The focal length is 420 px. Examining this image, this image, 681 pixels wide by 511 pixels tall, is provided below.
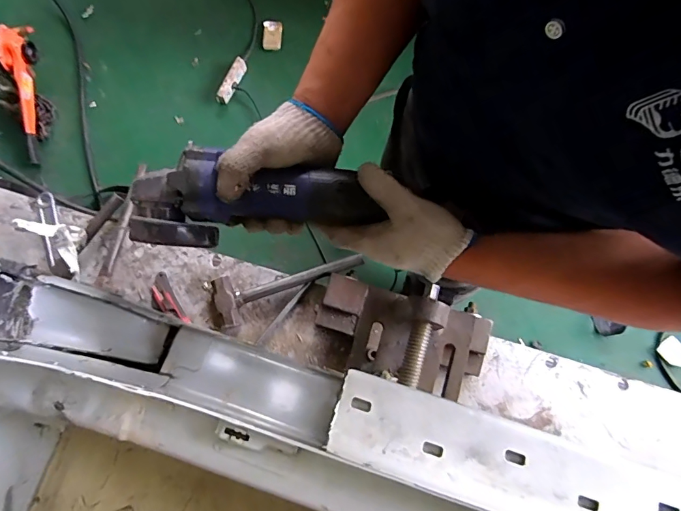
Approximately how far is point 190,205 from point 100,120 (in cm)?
141.6

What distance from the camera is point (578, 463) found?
415 millimetres

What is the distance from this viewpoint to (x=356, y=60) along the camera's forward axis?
0.404m

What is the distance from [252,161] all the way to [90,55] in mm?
1629

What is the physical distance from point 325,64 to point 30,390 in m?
0.437

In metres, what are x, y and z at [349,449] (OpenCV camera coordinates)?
(0.009, 0.186, 0.405)

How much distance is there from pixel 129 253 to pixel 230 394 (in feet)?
2.052

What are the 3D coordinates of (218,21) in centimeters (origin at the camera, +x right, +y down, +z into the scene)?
(-49.1, -93.8, 169.1)

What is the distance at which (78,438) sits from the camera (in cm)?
49.4

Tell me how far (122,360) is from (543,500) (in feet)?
1.410

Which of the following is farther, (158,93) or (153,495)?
(158,93)

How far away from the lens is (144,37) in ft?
5.444

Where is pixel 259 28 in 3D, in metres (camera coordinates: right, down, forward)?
(-0.306, -0.865, 1.603)

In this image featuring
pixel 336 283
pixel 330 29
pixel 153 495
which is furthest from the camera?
pixel 336 283

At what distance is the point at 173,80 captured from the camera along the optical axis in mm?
1618

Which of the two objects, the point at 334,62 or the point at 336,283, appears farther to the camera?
the point at 336,283

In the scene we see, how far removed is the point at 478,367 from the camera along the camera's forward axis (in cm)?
83.6

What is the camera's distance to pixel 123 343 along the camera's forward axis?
1.425 feet

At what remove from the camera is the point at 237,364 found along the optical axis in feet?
1.437

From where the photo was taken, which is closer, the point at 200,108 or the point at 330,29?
the point at 330,29

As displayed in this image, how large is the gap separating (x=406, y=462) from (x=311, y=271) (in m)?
0.514

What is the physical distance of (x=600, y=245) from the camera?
396 millimetres

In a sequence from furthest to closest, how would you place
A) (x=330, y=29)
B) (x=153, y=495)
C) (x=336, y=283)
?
(x=336, y=283)
(x=153, y=495)
(x=330, y=29)
